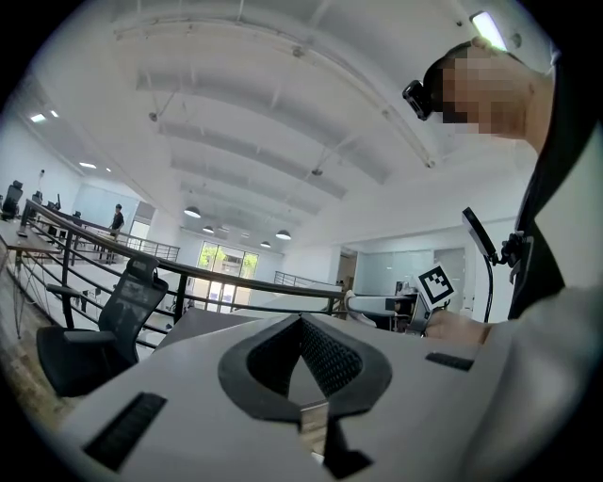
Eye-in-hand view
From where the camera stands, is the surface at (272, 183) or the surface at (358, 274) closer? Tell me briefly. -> It looks like the surface at (272, 183) is nearer.
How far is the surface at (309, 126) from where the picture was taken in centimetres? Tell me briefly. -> 224 centimetres.
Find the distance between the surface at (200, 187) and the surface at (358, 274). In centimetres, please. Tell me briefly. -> Best guess: 734 centimetres.
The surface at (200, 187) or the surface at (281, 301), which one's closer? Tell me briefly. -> Should be the surface at (281, 301).
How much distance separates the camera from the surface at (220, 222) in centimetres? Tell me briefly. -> Its depth is about 687 centimetres.
